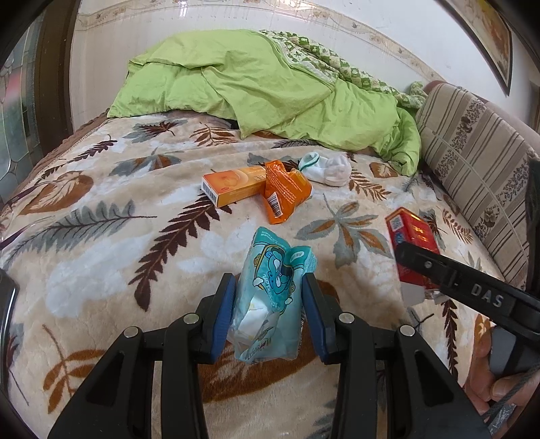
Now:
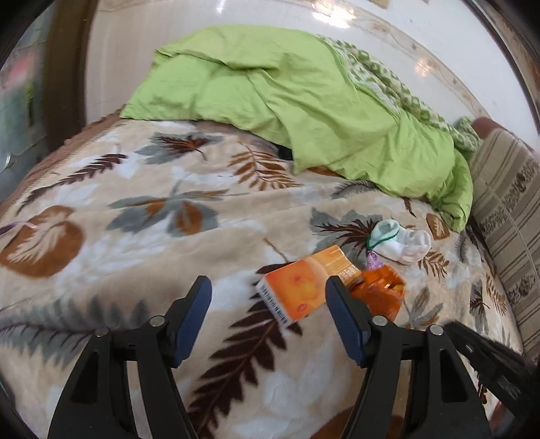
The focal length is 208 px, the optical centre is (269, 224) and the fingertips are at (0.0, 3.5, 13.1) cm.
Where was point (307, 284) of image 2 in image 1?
[230, 180]
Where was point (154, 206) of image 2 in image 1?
[139, 160]
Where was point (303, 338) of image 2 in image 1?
[232, 215]
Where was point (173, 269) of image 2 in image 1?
[150, 183]
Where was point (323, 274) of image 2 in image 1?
[244, 176]
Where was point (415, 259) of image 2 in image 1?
[339, 179]
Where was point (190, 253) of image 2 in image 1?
[160, 175]
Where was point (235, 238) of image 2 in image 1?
[190, 167]
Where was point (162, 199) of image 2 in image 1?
[144, 157]
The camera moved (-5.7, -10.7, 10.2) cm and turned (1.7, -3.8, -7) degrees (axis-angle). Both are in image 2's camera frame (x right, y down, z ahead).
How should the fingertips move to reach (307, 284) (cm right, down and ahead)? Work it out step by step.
Match in image 1: (230, 180)
Lens distortion: small
Corrected for the turn = (230, 180) rotated by (-1.7, 3.8, 7) degrees = (249, 183)
Shift in y = 183 - 284 = -101 px
Pixels from centre = 183 - 224 = -41 px
Depth = (focal length * move down - pixels from centre * move ahead) / shift = (208 * (-10.7) - (-41) * 10.2) / (-101) = (-2225.6 - (-418.2)) / (-101) = -1807.4 / (-101) = 17.9 cm
Right of the camera: about 3.4 cm
Down from the camera: about 5.3 cm
Offset = (right, down, depth) - fingertips = (3.4, 5.3, 17.9) - (0.0, 3.5, 13.1) = (3.4, 1.8, 4.8) cm
Between the fingers? no
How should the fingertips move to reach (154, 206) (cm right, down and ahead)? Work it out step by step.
Match in image 1: (139, 160)
Lens distortion: too large to triangulate
Estimated depth: about 20.9 cm
Right of the camera: about -13.0 cm
Down from the camera: about -2.1 cm
Offset = (right, down, depth) - fingertips = (-13.0, -2.1, 20.9) - (0.0, 3.5, 13.1) = (-13.0, -5.6, 7.8) cm
Between the fingers? no
